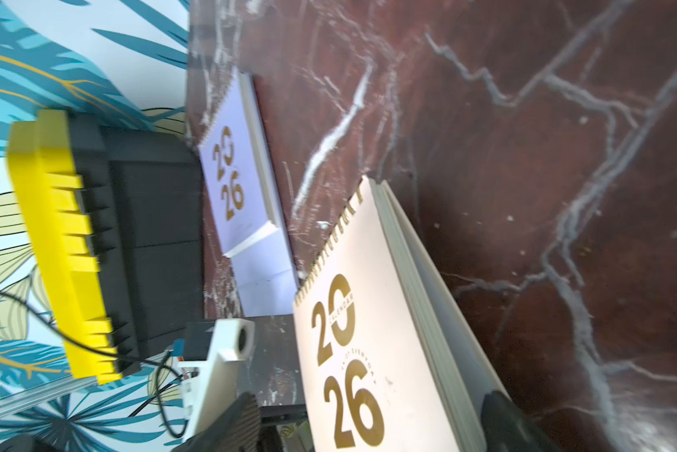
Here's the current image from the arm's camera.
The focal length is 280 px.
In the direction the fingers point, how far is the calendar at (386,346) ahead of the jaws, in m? 0.028 m
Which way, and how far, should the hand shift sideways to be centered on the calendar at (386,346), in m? right: 0.007 m
